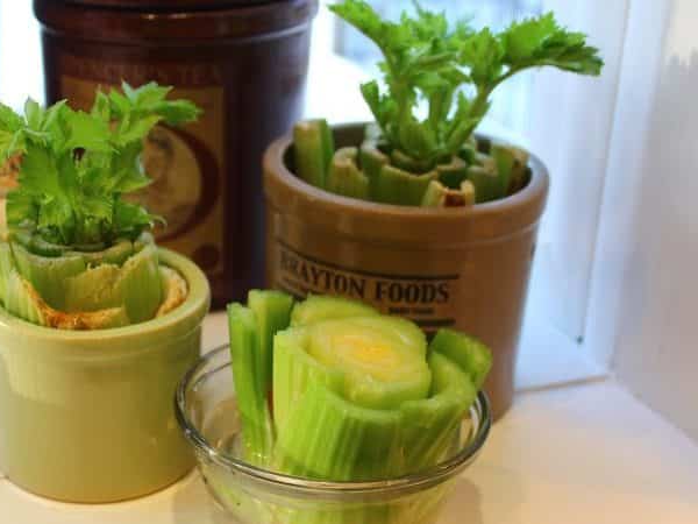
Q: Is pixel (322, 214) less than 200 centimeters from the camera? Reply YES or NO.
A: YES.
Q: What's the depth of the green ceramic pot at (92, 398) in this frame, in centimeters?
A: Depth: 66.0 centimeters.
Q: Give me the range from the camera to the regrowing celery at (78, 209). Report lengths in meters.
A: 0.646 meters.
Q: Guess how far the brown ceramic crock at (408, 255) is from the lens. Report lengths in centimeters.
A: Looks like 68.7 centimeters.
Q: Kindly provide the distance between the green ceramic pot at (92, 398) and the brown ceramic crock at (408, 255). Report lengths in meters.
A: Estimated: 0.142 meters.
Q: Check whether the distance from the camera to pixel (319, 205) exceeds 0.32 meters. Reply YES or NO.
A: YES.
